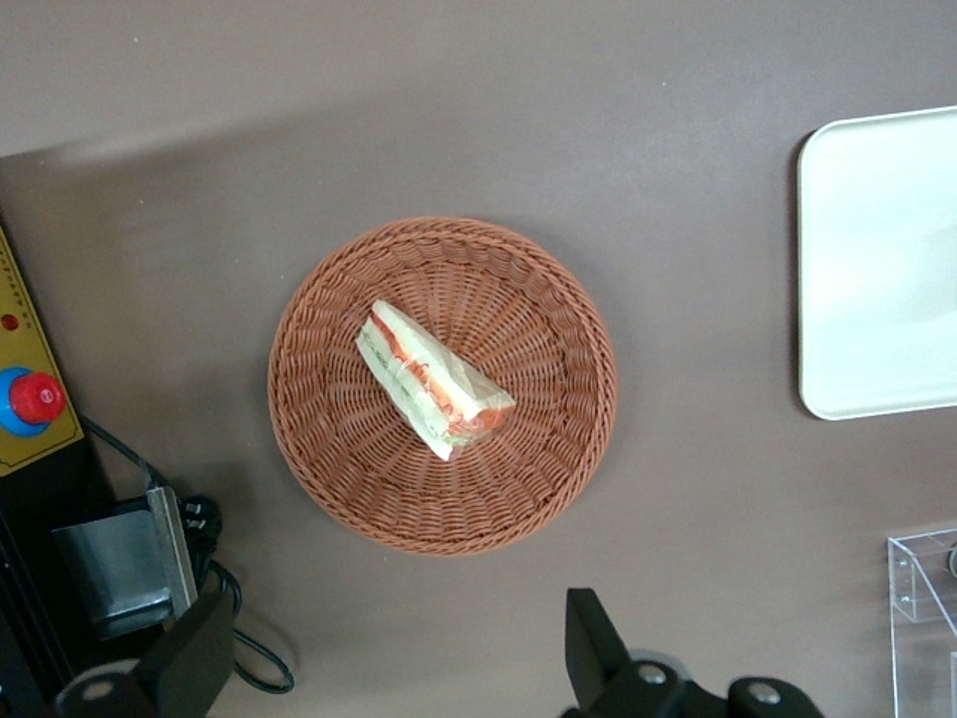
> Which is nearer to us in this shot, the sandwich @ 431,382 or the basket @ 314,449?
the sandwich
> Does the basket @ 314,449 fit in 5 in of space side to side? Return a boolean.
false
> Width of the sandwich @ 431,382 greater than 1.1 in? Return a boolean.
true
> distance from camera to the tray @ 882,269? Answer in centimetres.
51.9 cm
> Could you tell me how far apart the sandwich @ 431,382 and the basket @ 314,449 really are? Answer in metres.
0.152 m
